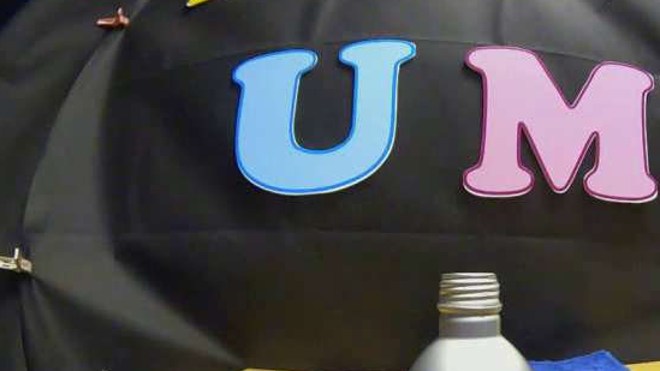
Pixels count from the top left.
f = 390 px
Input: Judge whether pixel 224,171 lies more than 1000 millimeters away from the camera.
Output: No.
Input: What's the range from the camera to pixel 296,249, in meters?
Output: 0.648 meters.
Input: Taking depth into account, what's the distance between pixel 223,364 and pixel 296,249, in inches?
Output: 11.3 inches.
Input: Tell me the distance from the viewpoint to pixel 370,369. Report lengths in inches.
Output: 22.6 inches.
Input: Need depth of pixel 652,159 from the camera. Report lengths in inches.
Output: 19.7 inches.
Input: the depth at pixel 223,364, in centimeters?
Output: 64.9 centimeters.
